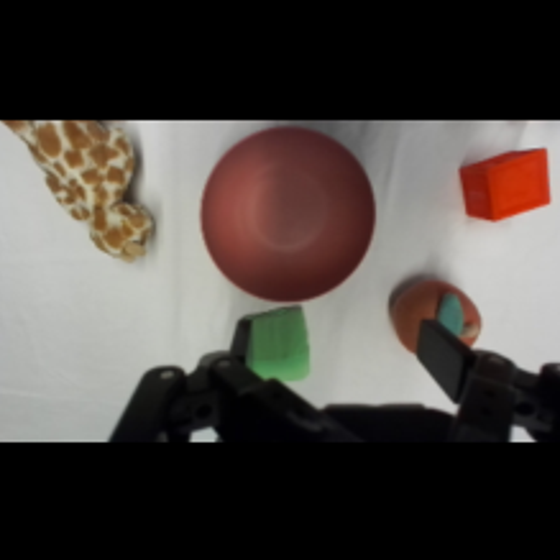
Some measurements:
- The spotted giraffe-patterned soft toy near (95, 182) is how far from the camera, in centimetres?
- 31.4 centimetres
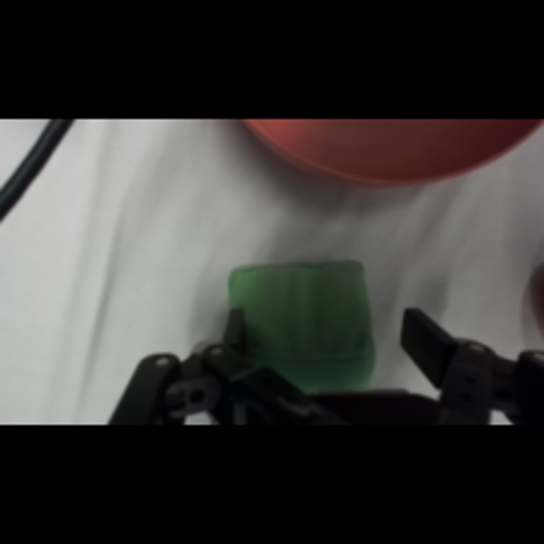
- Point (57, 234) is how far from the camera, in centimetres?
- 18.1 centimetres
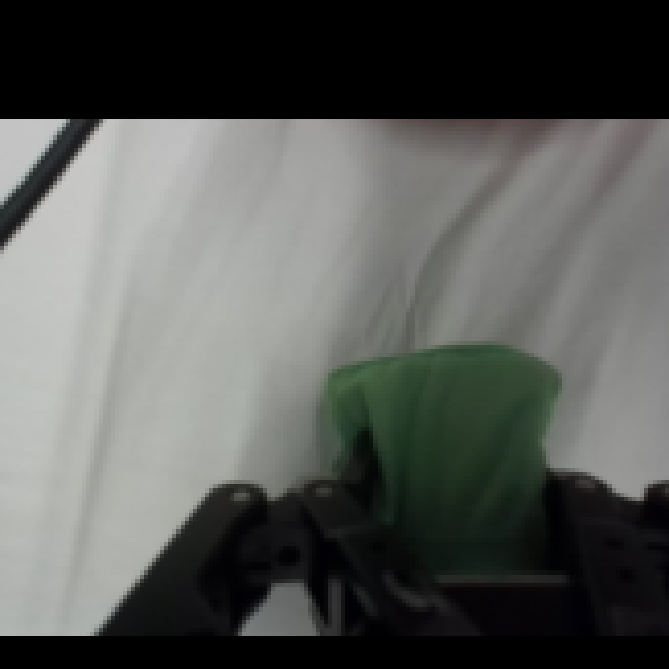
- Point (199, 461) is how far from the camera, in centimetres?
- 22.4 centimetres
